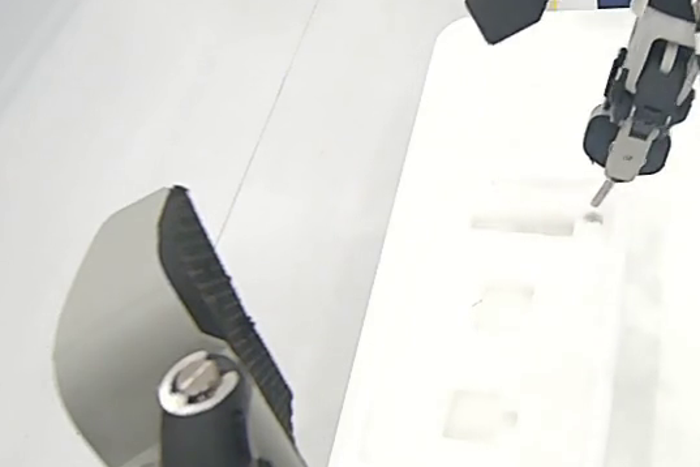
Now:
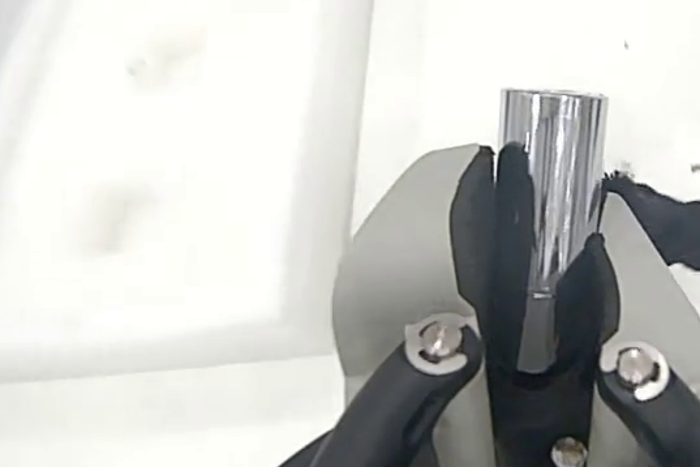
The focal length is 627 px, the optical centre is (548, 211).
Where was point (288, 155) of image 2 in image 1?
[593, 408]
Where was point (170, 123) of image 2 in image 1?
[506, 356]
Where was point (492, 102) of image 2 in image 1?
out of view
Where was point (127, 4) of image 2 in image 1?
[465, 248]
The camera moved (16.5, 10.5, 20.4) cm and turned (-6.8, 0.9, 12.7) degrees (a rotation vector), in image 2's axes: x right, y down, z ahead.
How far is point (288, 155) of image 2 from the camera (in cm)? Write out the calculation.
Match in image 1: (593, 408)
Lens distortion: small
With the camera's turn undone = (593, 408) rotated by (6.8, -0.9, -12.7) degrees = (615, 316)
Parallax in x = 615 - 288 = 327 px
Pixels from centre = 615 - 548 = 67 px
Depth = (focal length × move right - pixels from centre × move ahead) / parallax = (627 × 16.5 - 67 × 20.4) / 327 = (10345.5 - 1366.8) / 327 = 8978.7 / 327 = 27.5 cm
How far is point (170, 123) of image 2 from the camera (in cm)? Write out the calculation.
Match in image 1: (506, 356)
Lens distortion: too large to triangulate
Estimated depth ≈ 30.2 cm
